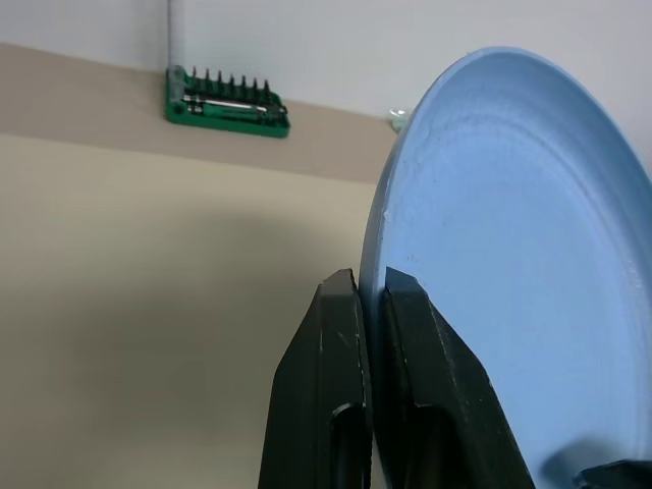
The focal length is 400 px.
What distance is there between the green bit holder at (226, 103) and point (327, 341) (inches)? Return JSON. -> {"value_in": 19.8}
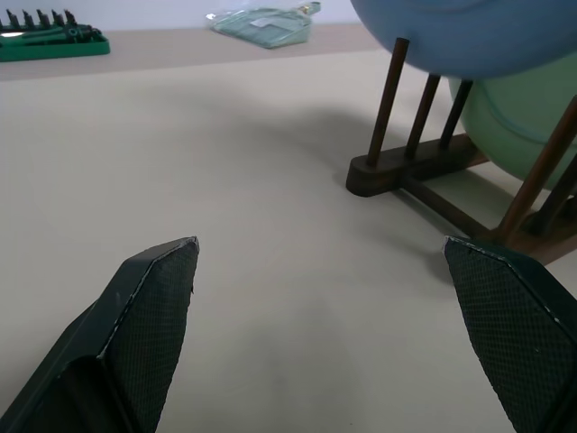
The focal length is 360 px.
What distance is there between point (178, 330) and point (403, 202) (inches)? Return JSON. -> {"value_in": 7.7}
